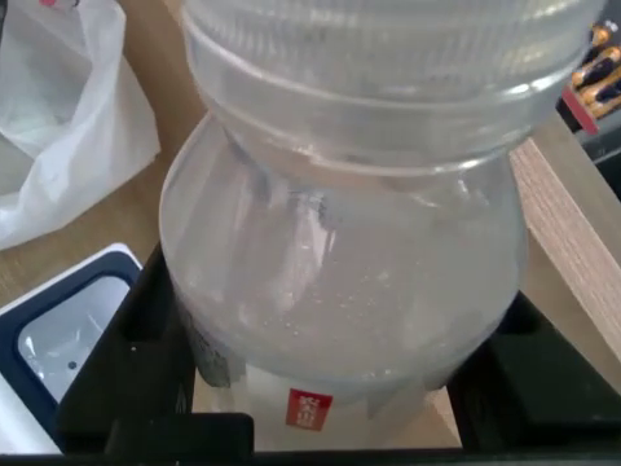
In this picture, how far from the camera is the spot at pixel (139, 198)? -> approximately 35 cm
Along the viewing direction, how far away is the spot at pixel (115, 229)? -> approximately 32 cm
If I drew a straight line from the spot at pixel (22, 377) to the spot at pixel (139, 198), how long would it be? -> approximately 18 cm
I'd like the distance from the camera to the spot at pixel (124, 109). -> approximately 34 cm
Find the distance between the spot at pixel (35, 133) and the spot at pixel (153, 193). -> approximately 10 cm
